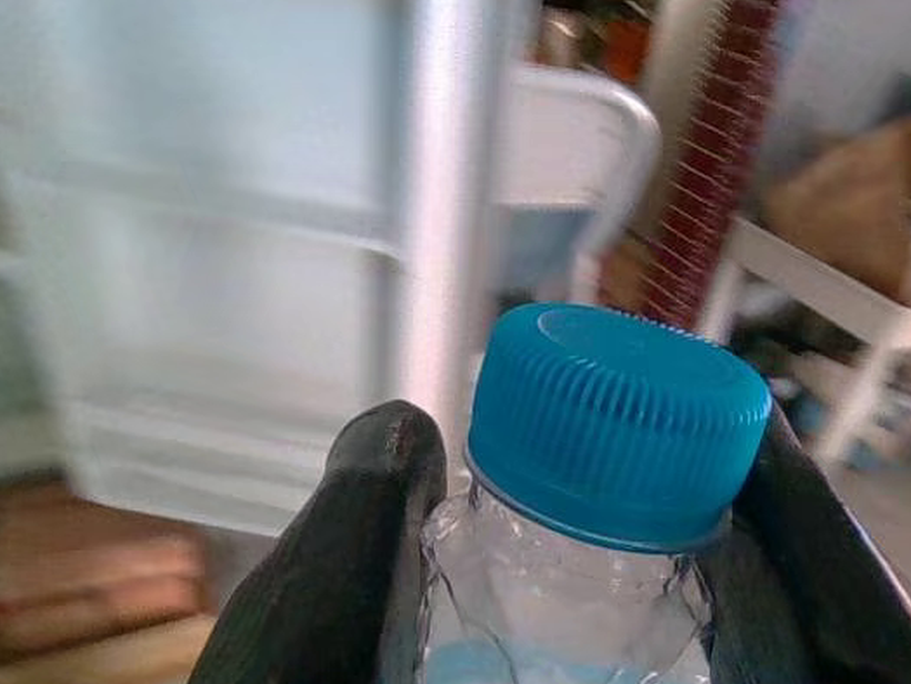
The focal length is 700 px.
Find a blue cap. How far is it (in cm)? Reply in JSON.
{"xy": [620, 424], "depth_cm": 6.5}
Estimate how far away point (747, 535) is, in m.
0.072
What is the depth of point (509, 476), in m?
0.072
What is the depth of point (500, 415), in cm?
7.2
